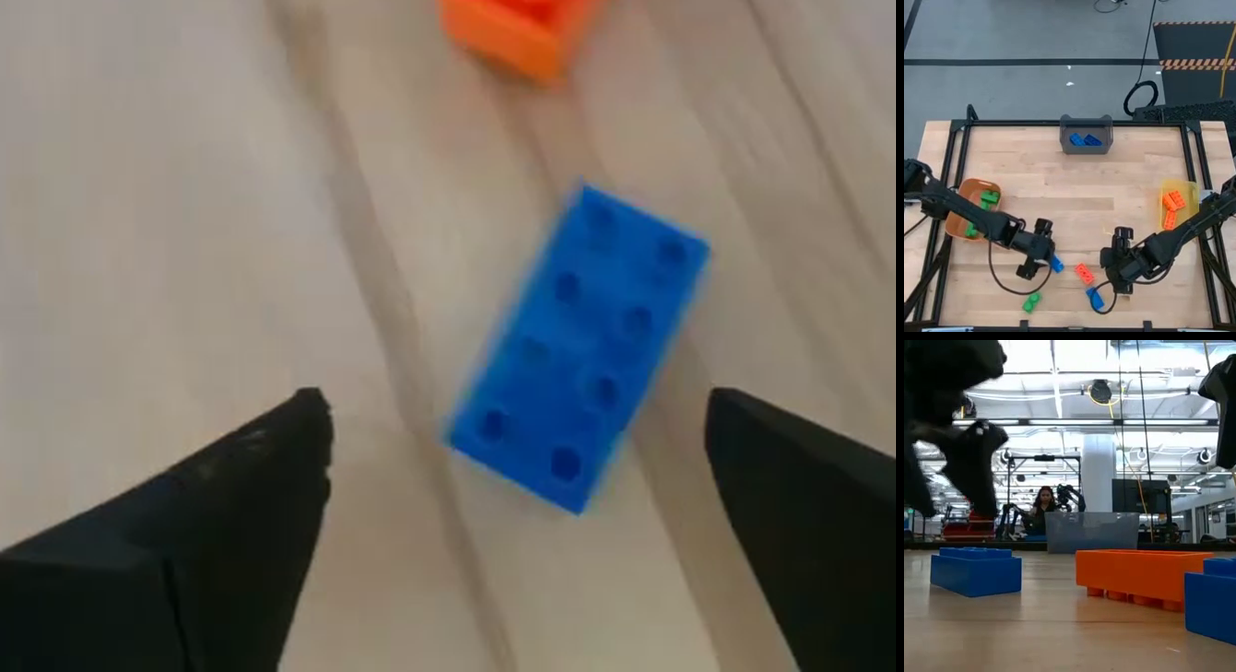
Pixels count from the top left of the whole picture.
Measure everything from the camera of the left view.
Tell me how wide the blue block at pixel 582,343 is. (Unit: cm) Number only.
3.2
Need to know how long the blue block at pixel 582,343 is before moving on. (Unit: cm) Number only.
6.3
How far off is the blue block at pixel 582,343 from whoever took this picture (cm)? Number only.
13.5
